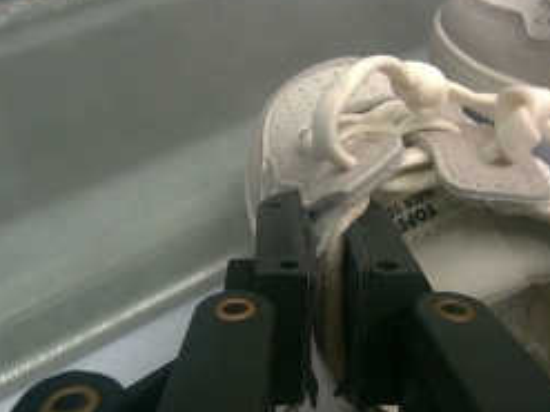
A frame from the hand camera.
Need the closer of the surface at (123, 38) and the surface at (12, 297) to the camera. Tell me briefly. -> The surface at (12, 297).
For this image, determine the depth of the surface at (179, 141). Report lengths in m. Tell me briefly. -> 0.241m, roughly.
Is the surface at (237, 87) more than 0.6m from where the picture was taken? Yes or no? -> no
Between the surface at (442, 328) and the surface at (12, 297), what's the distance? Report lengths in m. Tell me briefly. -> Close to 0.177m.
